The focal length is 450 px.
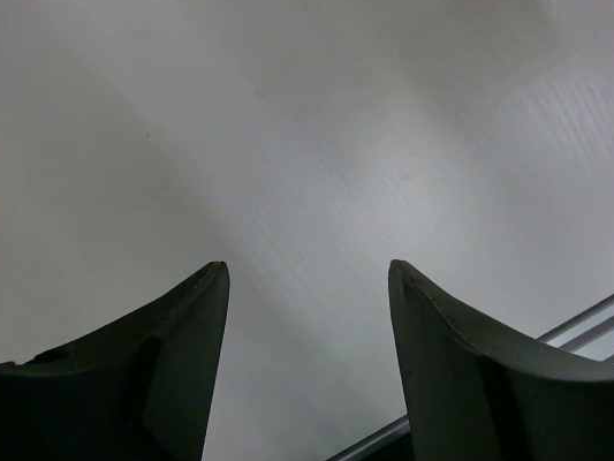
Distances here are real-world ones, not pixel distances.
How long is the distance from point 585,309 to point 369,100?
0.755 feet

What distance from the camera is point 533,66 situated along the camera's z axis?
0.959 ft

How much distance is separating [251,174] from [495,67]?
0.594ft

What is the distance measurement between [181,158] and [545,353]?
28.9 centimetres

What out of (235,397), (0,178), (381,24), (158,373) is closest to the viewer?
(158,373)

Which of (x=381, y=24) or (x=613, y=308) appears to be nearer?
(x=381, y=24)

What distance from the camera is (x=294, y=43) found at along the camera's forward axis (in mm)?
295

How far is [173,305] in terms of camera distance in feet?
0.338

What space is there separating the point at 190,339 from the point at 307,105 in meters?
0.232

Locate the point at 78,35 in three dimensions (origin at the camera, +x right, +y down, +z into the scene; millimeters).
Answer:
(-156, -133, 299)

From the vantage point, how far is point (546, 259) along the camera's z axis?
33.3cm

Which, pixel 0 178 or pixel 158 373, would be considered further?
pixel 0 178

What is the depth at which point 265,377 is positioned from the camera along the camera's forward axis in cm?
37.5

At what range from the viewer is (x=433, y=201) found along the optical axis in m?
0.324

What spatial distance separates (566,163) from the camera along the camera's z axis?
1.021 ft

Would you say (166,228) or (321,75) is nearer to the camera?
(321,75)

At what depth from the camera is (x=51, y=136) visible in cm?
32.2

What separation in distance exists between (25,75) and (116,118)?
6.9cm

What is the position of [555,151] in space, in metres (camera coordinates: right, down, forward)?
(0.172, -0.055, 0.309)

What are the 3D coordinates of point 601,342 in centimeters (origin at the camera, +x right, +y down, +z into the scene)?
(23.0, 8.8, 35.2)

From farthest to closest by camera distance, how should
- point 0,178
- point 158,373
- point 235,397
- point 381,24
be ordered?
point 235,397, point 0,178, point 381,24, point 158,373

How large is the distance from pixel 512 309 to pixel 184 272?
254mm

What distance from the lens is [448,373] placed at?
0.086 meters
